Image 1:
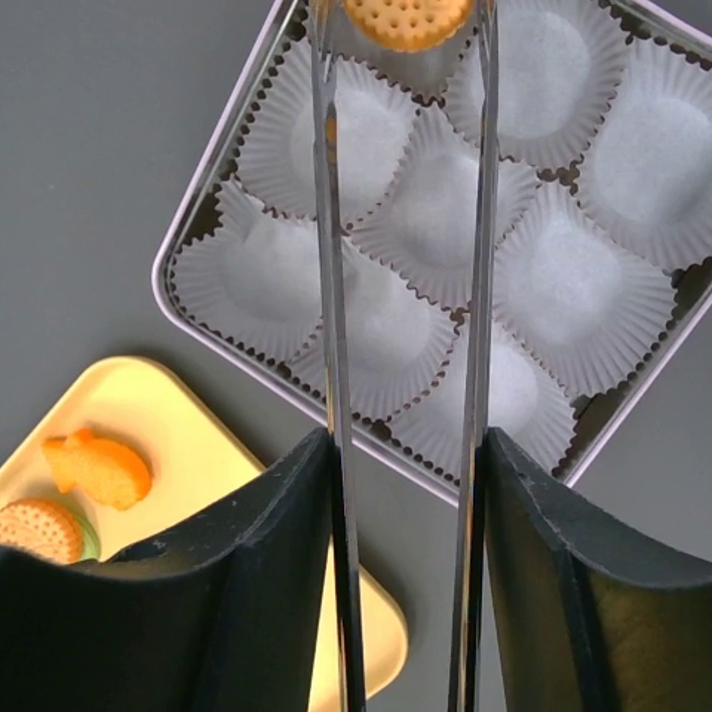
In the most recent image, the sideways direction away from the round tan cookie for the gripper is right.
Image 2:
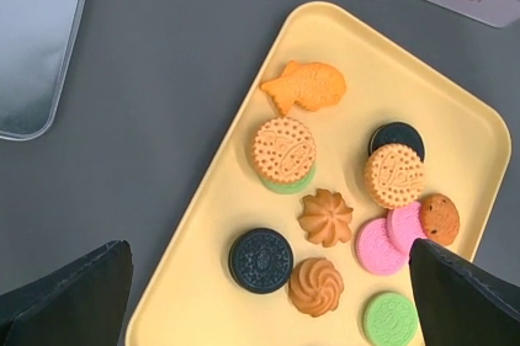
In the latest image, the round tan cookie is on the right.
